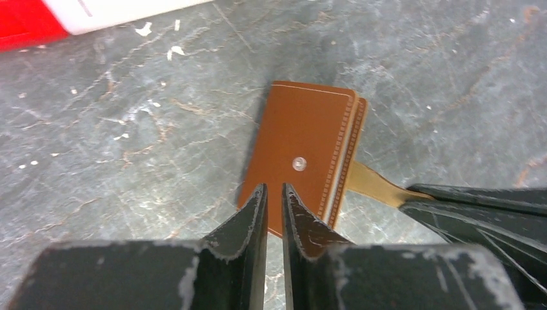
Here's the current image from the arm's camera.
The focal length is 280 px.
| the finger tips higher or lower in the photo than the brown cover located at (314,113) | lower |
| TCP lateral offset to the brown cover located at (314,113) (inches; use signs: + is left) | -1.0 |
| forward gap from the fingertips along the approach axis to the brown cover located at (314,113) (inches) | 2.3 |
